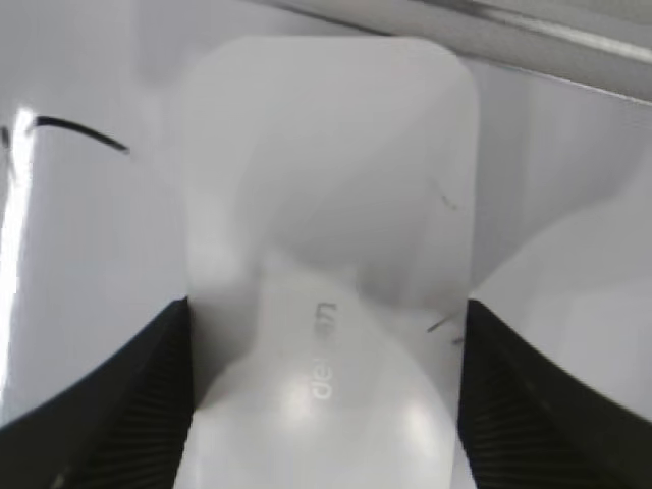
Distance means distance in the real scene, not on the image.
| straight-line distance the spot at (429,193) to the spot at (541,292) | 5.3 cm |
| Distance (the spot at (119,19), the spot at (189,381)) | 8.6 cm |
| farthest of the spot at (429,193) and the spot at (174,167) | the spot at (174,167) |
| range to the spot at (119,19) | 12.0 cm |
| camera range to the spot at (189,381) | 10.7 cm |
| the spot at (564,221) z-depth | 12.8 cm |
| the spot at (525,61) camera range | 12.0 cm |
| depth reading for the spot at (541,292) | 13.4 cm |
